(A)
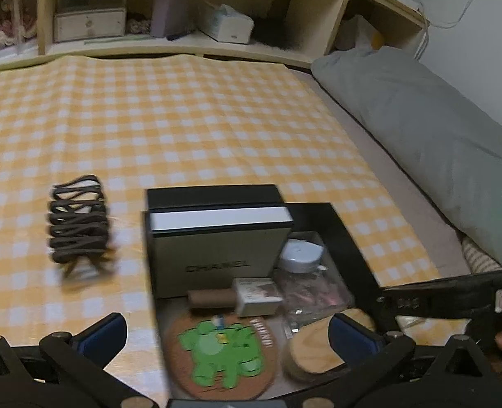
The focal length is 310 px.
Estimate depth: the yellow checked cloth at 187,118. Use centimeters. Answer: 45.6
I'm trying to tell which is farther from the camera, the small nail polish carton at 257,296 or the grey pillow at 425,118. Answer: grey pillow
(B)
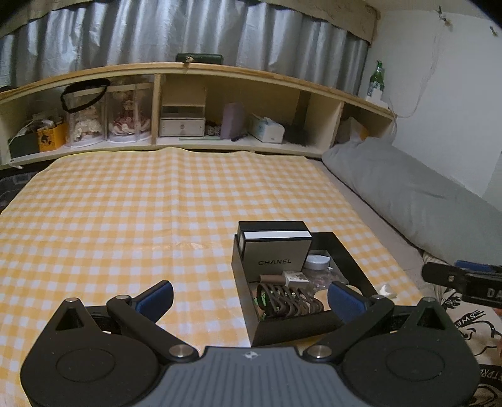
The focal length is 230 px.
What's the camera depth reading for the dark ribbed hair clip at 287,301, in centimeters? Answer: 28.4
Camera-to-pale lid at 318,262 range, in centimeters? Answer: 39.9
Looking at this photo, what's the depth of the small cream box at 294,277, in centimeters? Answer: 36.9
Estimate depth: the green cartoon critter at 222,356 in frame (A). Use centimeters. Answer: 22.4
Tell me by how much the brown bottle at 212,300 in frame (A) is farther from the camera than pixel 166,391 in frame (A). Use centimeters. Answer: 4.3
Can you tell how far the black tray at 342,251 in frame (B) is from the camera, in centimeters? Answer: 39.4
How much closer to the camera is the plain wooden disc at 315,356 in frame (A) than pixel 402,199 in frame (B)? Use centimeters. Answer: 37.1
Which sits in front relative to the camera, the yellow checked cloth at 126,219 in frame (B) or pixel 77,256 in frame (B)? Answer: pixel 77,256 in frame (B)
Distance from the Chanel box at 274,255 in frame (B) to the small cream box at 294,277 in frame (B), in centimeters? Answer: 5.4
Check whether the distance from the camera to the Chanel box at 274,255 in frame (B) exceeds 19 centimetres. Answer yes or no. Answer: Yes.
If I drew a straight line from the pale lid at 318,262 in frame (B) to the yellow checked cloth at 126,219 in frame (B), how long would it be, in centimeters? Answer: 38.6
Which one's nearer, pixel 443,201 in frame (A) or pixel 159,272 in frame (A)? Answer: pixel 159,272 in frame (A)
